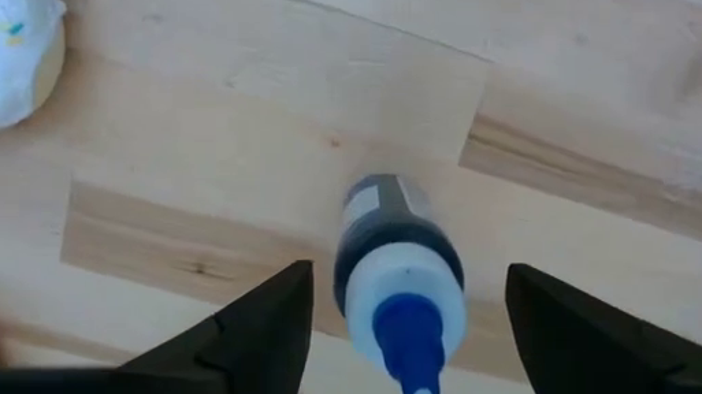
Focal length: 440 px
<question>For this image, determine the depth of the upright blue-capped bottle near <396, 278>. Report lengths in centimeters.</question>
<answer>9.7 centimetres</answer>
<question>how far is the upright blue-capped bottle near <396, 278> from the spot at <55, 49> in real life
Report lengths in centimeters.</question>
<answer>15.2 centimetres</answer>
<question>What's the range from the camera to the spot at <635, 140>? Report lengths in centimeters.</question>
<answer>18.0 centimetres</answer>
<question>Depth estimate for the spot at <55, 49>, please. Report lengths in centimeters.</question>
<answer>16.5 centimetres</answer>
